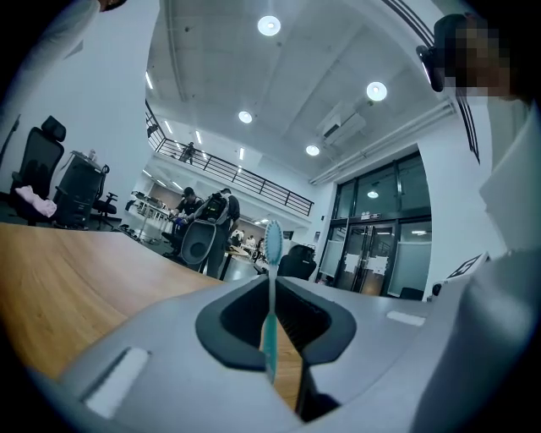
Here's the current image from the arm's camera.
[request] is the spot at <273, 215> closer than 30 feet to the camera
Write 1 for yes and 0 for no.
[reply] 1
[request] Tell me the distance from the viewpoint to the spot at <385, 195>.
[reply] About 10 feet from the camera.
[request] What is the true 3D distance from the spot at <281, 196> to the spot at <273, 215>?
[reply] approx 3 feet
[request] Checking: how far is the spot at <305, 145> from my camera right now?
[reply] 18 feet, roughly.
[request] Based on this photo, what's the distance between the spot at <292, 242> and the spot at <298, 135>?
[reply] That's roughly 17 feet.
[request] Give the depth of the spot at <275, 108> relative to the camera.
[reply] It's about 14 feet away.
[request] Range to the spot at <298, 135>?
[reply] The depth is 17 feet.
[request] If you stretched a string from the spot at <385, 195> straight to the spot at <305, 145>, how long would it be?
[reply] My estimate is 14 feet.
